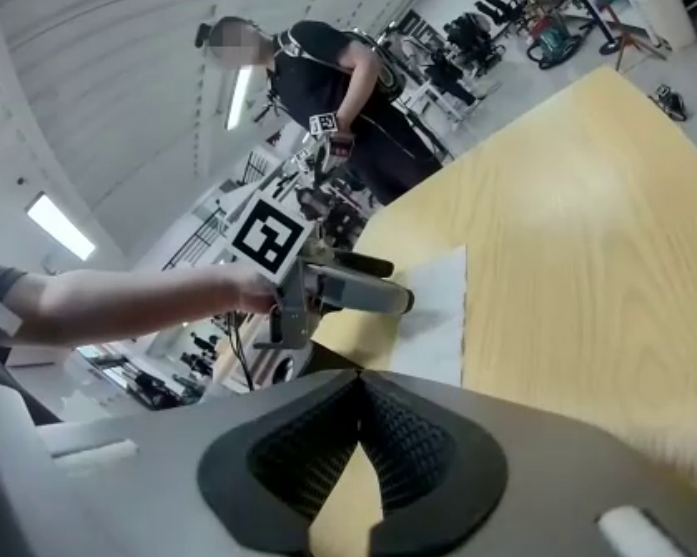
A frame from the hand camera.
Question: What distance is the tissue at column 436, row 301 from the camera at? (in inches)
Answer: 10.6 in.

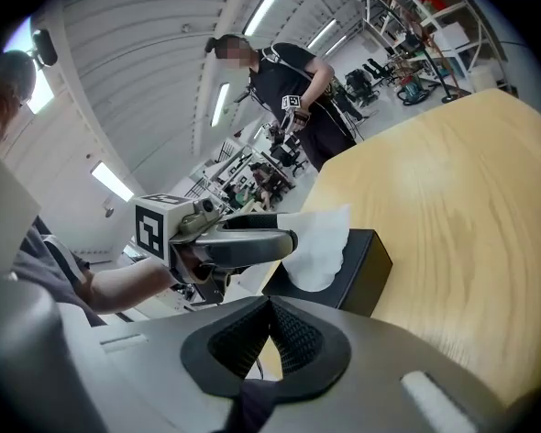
Question: What distance is the point at column 314, row 132 from the camera at? (in inches)
Answer: 31.1 in.

